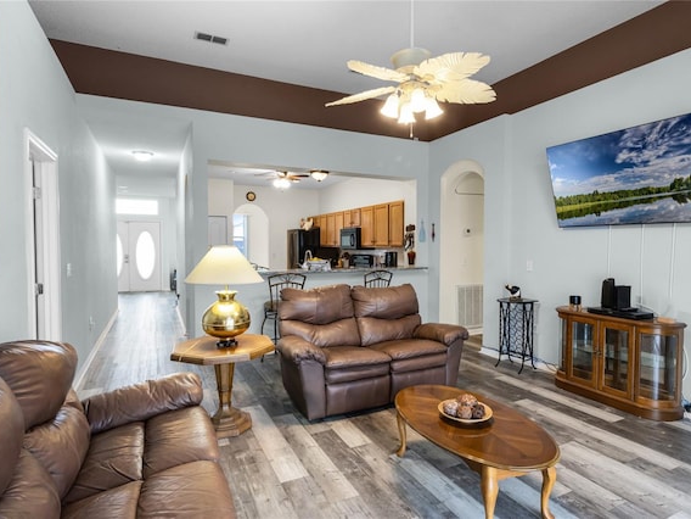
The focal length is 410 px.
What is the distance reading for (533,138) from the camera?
4507 millimetres

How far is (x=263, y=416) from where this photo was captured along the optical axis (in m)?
3.35

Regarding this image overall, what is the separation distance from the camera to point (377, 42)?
13.5ft

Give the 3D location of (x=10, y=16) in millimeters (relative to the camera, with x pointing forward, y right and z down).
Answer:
(2372, -1867, -1355)

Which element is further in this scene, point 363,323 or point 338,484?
point 363,323

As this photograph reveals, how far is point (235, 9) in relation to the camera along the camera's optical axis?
11.7 ft

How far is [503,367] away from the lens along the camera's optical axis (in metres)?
4.55

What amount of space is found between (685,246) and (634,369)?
1064 millimetres

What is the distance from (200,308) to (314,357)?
86.7 inches

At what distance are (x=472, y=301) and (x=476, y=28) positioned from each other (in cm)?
373

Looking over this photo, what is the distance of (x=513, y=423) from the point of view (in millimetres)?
2183

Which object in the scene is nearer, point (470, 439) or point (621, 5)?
point (470, 439)

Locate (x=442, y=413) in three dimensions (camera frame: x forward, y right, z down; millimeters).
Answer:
(2229, 530, 841)

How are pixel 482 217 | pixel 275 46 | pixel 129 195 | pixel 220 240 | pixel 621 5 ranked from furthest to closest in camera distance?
pixel 129 195
pixel 220 240
pixel 482 217
pixel 275 46
pixel 621 5

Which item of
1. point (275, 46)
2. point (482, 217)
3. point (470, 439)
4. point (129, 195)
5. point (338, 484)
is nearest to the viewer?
point (470, 439)

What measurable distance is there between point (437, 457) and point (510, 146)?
3653 mm

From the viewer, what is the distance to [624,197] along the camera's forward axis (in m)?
3.49

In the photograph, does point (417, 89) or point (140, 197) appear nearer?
point (417, 89)

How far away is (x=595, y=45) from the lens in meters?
3.93

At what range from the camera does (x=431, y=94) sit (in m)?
2.71

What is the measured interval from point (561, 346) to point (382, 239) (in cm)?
387

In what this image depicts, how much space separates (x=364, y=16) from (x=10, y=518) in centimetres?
393

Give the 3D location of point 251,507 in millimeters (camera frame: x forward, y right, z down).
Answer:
(2169, -490, 1293)
